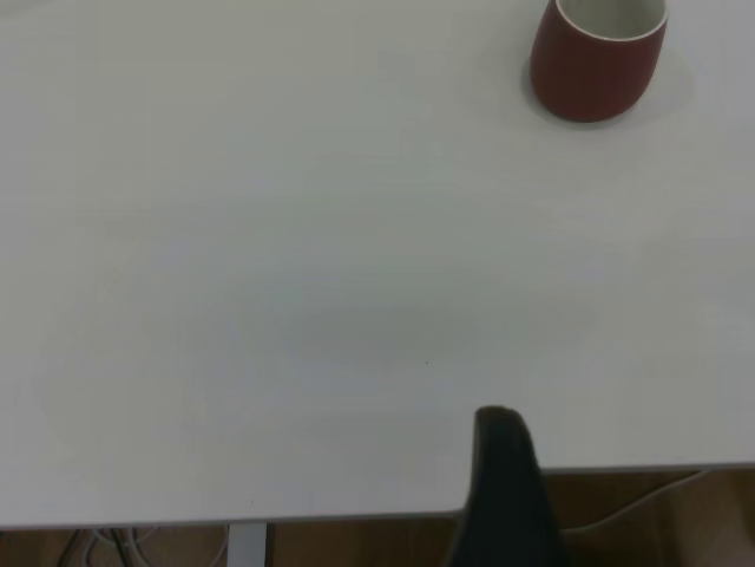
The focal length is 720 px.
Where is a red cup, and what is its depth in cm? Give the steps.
Pixel: (596, 50)
Edge pixels: (530, 60), (656, 60)
Size in pixels = 656 - 530 = 126 px
Physical size: about 9.1 cm
Distance from the camera = focal length * physical size / size in pixels = 720 * 9.1 / 126 = 52.0 cm
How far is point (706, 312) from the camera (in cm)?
50.2
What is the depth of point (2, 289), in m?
0.511
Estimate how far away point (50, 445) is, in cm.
46.6
